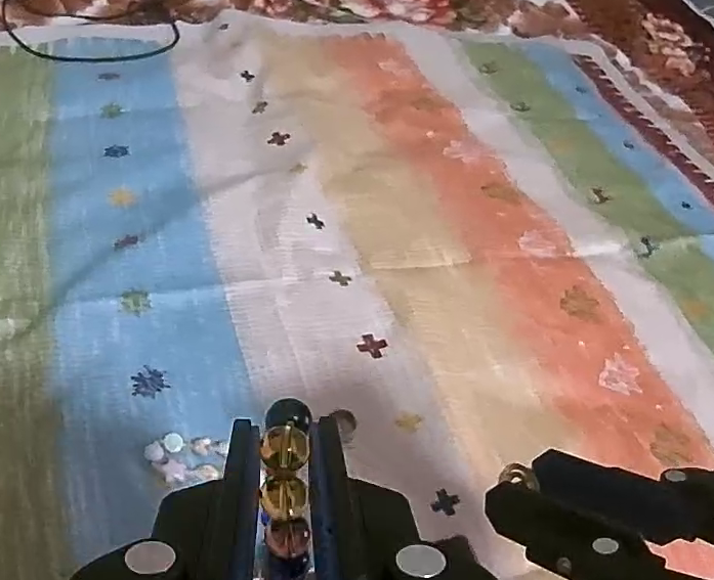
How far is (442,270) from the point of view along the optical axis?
0.469 m

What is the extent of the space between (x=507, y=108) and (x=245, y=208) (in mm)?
379

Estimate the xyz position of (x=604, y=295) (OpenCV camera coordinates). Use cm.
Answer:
(20.9, 0.4, 50.2)

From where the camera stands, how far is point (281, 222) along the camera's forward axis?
1.517ft

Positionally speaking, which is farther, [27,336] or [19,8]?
[19,8]

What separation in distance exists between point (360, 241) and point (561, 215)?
21.8 cm

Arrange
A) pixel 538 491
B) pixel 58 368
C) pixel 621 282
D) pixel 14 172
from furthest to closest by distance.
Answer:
pixel 621 282 → pixel 14 172 → pixel 58 368 → pixel 538 491

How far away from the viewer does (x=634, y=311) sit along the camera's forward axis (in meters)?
0.498

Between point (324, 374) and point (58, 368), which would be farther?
point (324, 374)

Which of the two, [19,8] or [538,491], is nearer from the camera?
[538,491]

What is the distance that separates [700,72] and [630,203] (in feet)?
1.898

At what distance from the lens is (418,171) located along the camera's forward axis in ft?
1.824

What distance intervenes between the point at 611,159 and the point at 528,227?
23.1cm

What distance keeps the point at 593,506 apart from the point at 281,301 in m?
0.273

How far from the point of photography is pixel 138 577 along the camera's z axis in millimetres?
70

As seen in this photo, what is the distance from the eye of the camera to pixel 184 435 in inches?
12.99

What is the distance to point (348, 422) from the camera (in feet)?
1.171

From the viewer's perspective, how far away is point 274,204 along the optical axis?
47.4 cm

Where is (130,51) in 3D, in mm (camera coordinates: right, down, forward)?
(-234, -254, 602)

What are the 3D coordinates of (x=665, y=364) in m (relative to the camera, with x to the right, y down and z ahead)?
(0.250, 0.059, 0.463)

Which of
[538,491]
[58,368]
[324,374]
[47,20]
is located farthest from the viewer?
[47,20]

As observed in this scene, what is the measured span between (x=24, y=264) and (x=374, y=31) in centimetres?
55.0

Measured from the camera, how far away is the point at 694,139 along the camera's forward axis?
82.3 centimetres
